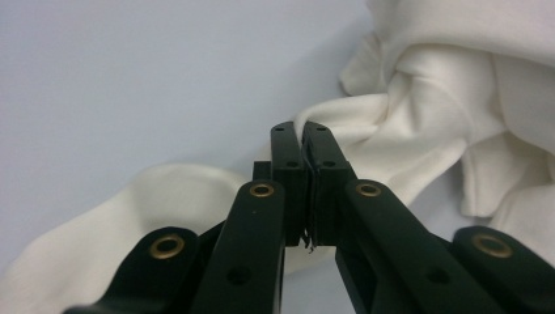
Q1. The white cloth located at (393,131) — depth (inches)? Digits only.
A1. 5.3

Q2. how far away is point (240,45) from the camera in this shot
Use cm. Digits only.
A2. 19.7

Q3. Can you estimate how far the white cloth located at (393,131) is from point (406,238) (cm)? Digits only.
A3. 8.5

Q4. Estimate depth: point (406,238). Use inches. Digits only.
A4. 2.4

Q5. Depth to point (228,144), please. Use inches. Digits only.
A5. 6.4

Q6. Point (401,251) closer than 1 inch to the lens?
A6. no

